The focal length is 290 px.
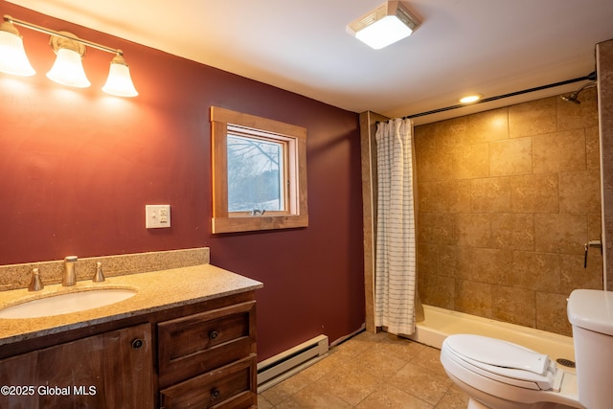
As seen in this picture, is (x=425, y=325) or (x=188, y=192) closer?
(x=188, y=192)

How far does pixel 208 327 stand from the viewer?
108cm

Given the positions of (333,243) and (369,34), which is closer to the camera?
(369,34)

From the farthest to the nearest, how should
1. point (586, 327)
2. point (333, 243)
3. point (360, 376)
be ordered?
point (333, 243) → point (360, 376) → point (586, 327)

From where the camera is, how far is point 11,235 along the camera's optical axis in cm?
117

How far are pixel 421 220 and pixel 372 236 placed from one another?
78 centimetres

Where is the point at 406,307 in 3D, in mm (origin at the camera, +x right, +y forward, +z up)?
(828, 2414, -856)

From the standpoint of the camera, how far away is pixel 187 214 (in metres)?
1.61

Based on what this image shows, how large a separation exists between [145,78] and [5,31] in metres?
0.52

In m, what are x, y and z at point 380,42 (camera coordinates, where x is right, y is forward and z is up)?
(0.37, 1.45, 0.81)

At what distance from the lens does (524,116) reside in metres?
2.44

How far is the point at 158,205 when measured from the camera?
1.52m

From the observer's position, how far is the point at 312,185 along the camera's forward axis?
2271mm

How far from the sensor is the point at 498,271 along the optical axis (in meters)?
2.59

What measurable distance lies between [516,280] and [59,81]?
3298 mm

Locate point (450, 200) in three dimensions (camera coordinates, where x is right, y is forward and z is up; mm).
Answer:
(1419, 2871, 38)

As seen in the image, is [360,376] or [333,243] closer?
[360,376]

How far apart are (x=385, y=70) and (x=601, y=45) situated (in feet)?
3.60

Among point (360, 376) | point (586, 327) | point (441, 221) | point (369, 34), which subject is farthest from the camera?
point (441, 221)

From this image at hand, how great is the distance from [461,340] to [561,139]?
6.04 feet

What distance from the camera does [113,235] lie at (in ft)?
4.56

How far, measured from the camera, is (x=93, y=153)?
1344 mm

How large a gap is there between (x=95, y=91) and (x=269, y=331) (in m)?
1.68
